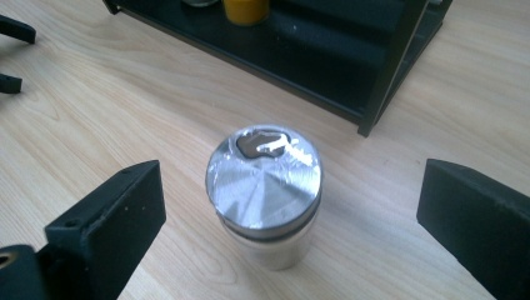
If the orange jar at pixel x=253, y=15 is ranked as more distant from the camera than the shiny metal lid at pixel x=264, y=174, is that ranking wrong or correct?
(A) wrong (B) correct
(B)
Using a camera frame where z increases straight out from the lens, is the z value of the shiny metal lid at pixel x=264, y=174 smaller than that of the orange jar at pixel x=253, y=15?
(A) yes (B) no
(A)
